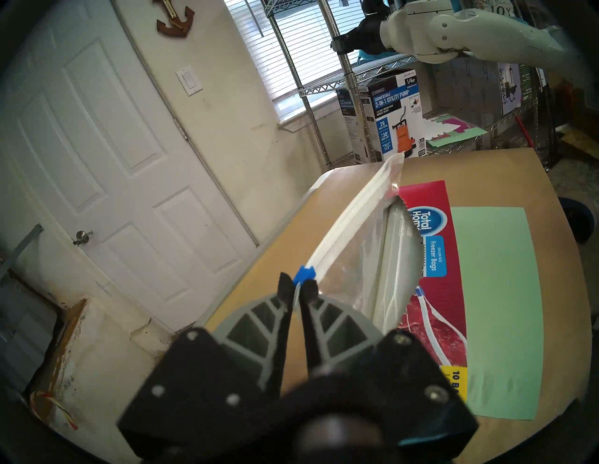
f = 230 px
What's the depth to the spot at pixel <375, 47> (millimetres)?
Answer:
Approximately 390 millimetres
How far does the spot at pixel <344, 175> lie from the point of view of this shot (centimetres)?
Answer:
Approximately 57.5 centimetres
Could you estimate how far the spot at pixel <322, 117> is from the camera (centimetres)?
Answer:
Approximately 111.9 centimetres
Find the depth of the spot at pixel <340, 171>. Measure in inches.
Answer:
Approximately 23.8 inches
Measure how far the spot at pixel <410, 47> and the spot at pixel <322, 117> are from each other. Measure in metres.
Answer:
Approximately 0.837 metres
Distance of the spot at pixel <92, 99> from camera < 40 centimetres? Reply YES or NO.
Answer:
NO
